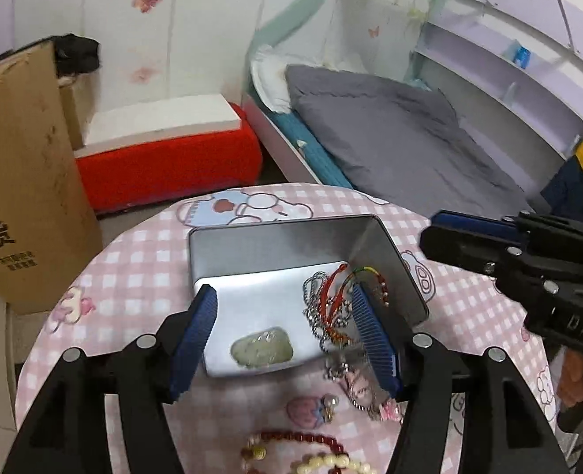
Now determine: the surface at column 381, row 25 or the surface at column 287, row 216, which is farther from the camera?
Answer: the surface at column 381, row 25
I want to know how far the surface at column 498, row 340 is from the camera. [inches]
Answer: about 9 inches
Need depth of the surface at column 196, row 425 from the camera. [inches]
Answer: about 6 inches
distance from camera to the surface at column 192, row 160 in inches?
Answer: about 39 inches
What is the depth value of the surface at column 221, row 64 in inches?
Answer: about 41 inches
Can you tell how far the surface at column 283, row 97 is from the camera in inches?
Answer: about 41 inches
How much distance lies between the surface at column 196, row 425 and the surface at column 192, row 160, point to point in inches?
Answer: about 40 inches
